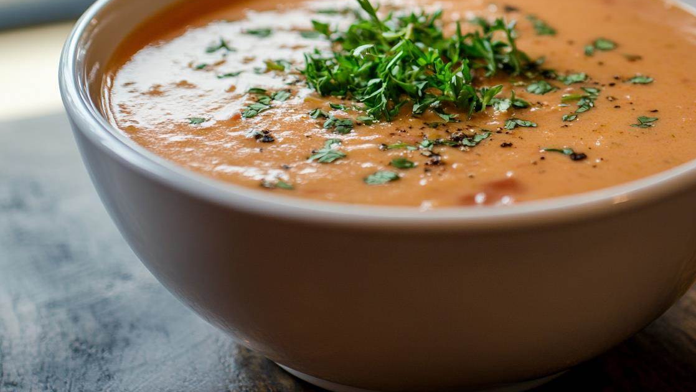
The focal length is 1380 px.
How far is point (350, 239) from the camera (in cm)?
24.8
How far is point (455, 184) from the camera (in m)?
0.286
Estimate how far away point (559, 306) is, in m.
0.260
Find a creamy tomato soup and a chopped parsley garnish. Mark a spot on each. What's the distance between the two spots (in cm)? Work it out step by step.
Creamy tomato soup: at (428, 85), depth ~ 31.8 cm
Chopped parsley garnish: at (413, 63), depth ~ 32.8 cm
Offset across the image ~ 0.6 cm
Depth offset = 32.8 - 31.8 = 1.0 cm
Straight-line distance = sqrt(offset across the image**2 + depth offset**2) = sqrt(0.6**2 + 1.0**2) = 1.2 cm
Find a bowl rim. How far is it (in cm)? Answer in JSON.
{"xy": [445, 214], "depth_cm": 24.7}
